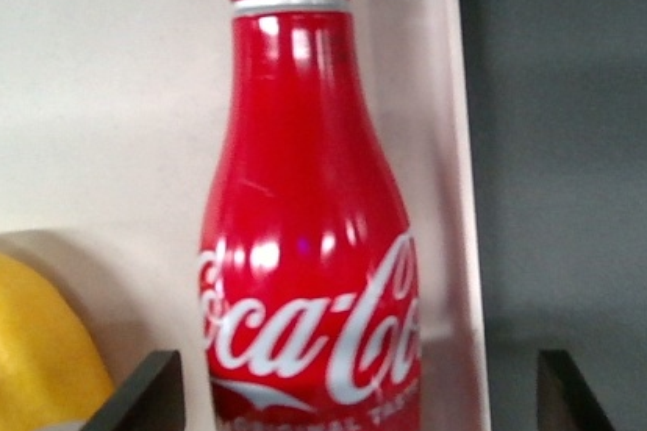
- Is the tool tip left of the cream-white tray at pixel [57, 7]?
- nope
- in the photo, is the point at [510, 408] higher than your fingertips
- Nope.
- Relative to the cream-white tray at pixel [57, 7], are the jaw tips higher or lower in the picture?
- The jaw tips are lower in the picture.
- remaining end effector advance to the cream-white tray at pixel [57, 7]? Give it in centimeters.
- The cream-white tray at pixel [57, 7]: 2.6 cm.
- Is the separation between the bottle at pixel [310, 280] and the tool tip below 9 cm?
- yep
